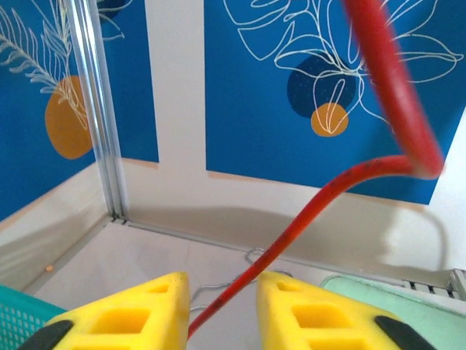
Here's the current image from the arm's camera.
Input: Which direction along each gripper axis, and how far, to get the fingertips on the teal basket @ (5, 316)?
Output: Left: 280 millimetres, down: 266 millimetres, forward: 204 millimetres.
